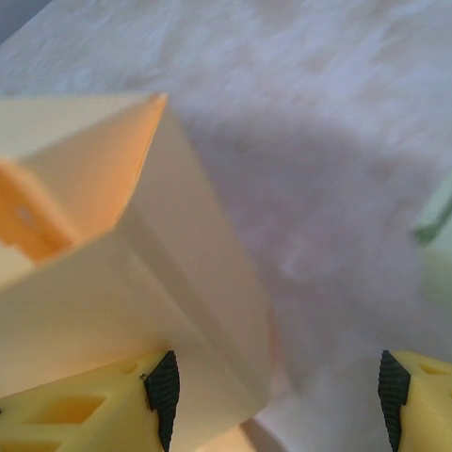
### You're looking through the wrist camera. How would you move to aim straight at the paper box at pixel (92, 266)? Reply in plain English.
The move is 3.6 cm left and 3.6 cm up.

